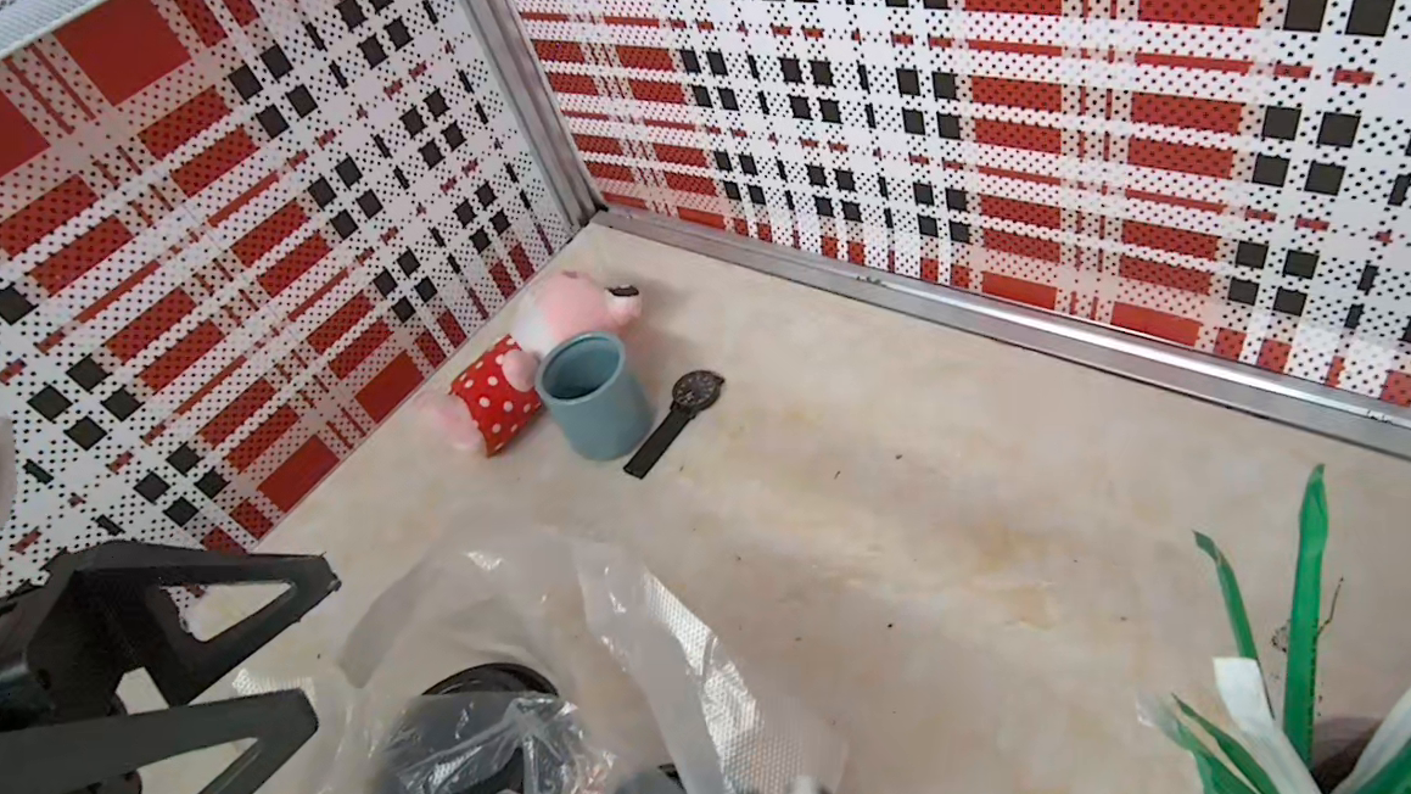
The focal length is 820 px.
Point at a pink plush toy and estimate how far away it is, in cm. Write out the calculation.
Pixel: (492, 401)
Opposite edges: (445, 439), (601, 285)
Apparent size = sqrt((601 - 445)**2 + (439 - 285)**2) = 219 px
Real size ~ 17.7 cm
Distance = focal length * real size / apparent size = 820 * 17.7 / 219 = 66.3 cm
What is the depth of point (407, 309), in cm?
84.8
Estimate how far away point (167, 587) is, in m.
0.310
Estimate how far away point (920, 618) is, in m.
0.535
